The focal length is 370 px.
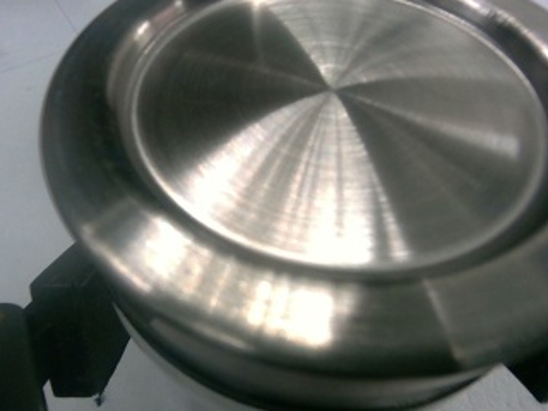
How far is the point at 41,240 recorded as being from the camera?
0.509 ft

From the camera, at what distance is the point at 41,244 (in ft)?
0.51

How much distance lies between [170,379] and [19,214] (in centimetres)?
10.3

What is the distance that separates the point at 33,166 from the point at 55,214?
0.03m

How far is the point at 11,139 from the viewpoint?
0.19m

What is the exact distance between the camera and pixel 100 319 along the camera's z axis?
0.08m

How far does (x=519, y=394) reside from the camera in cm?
12.3

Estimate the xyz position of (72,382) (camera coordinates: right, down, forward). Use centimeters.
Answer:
(-4.2, 3.7, 7.6)

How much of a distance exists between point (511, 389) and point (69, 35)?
29.6 centimetres

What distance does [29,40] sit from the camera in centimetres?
23.5

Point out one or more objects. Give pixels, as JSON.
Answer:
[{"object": "wide brushed-metal lid", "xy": [338, 129]}]

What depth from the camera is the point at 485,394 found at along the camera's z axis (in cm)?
12.1

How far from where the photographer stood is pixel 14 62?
0.22 m

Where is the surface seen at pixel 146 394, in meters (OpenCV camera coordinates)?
(-0.043, 0.063, 0.123)
